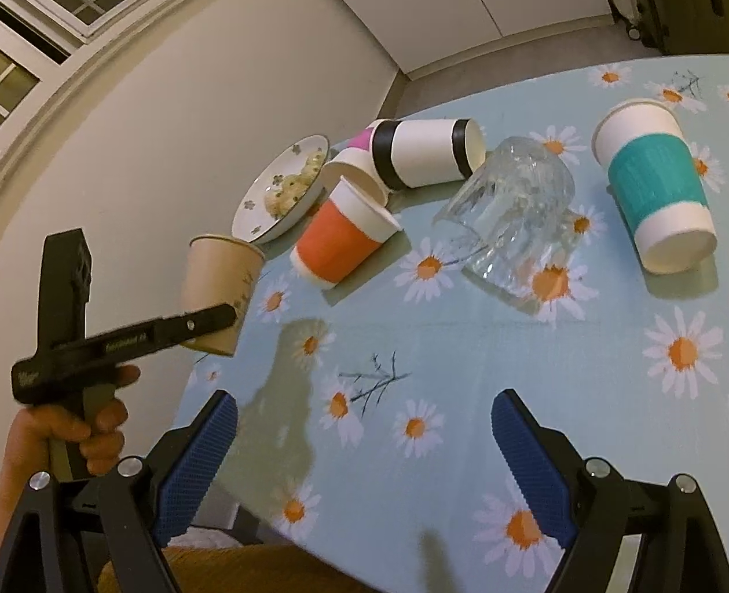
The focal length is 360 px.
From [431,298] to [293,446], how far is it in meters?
0.17

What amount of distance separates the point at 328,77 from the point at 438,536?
1.32 m

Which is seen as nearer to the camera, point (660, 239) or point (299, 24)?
point (660, 239)

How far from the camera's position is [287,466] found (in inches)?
11.01

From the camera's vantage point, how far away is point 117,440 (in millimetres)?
197

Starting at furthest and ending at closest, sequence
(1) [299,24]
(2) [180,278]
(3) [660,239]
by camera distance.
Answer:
1. (1) [299,24]
2. (2) [180,278]
3. (3) [660,239]

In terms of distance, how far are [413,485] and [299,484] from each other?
107 mm

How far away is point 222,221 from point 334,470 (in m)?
0.72

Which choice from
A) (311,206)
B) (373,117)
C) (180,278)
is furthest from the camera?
(373,117)

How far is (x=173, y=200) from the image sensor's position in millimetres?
703

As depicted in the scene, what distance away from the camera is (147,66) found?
2.003 ft

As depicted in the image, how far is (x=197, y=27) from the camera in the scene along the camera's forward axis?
0.70m

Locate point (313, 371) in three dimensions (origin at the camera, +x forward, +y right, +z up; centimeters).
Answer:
(31.7, -4.6, -6.8)

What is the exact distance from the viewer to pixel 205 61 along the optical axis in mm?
737

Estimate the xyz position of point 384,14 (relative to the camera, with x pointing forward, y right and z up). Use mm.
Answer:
(1149, 88, 1186)

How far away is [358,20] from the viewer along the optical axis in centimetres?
124.0

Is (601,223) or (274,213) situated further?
(274,213)

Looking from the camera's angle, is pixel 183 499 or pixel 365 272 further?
pixel 365 272

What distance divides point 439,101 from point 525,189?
4.053 feet

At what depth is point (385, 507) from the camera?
0.21 m

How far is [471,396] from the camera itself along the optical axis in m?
0.22

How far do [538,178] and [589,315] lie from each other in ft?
0.30

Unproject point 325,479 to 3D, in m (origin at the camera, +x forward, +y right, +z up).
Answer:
(0.251, -0.030, -0.142)
